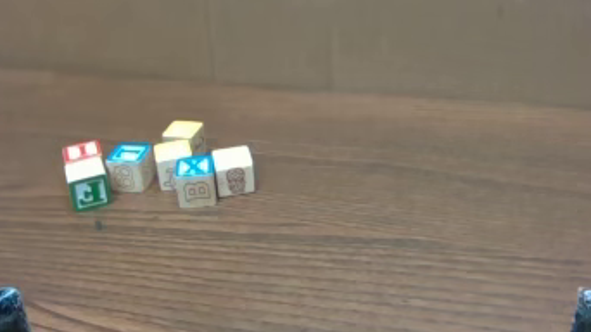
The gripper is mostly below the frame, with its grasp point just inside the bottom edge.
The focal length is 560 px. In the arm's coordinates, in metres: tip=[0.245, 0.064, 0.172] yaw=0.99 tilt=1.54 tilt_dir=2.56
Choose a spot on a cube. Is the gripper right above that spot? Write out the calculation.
Cube: at (194, 178)
Going straight down, the gripper lands: below the picture
Offset right in the picture ≈ -0.088 m
Offset up in the picture ≈ 0.302 m
Picture right, in the arm's axes = (cos(yaw), sin(yaw)) = (cos(0.99), sin(0.99)) = (0.549, 0.836)
Picture up, in the arm's axes = (-sin(yaw), cos(yaw)) = (-0.836, 0.549)
Move = offset right · picture right + offset up · picture up = -0.088 · (0.549, 0.836) + 0.302 · (-0.836, 0.549) = (-0.301, 0.092) m
New position = tip + move = (0.245, 0.064) + (-0.301, 0.092) = (-0.056, 0.156) m
Distance to move = √((-0.301)² + 0.092²) = 0.315 m
Lined up (within 0.02 m)? 0.315 ≥ 0.02, so no
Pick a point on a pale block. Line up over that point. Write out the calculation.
Pale block: at (184, 128)
Going straight down, the gripper lands: below the picture
Offset right in the picture ≈ -0.111 m
Offset up in the picture ≈ 0.384 m
Picture right, in the arm's axes = (cos(yaw), sin(yaw)) = (cos(0.99), sin(0.99)) = (0.549, 0.836)
Picture up, in the arm's axes = (-sin(yaw), cos(yaw)) = (-0.836, 0.549)
Move = offset right · picture right + offset up · picture up = -0.111 · (0.549, 0.836) + 0.384 · (-0.836, 0.549) = (-0.382, 0.118) m
New position = tip + move = (0.245, 0.064) + (-0.382, 0.118) = (-0.137, 0.182) m
Distance to move = √((-0.382)² + 0.118²) = 0.400 m
Lined up already (within 0.02 m)? 0.400 ≥ 0.02, so no
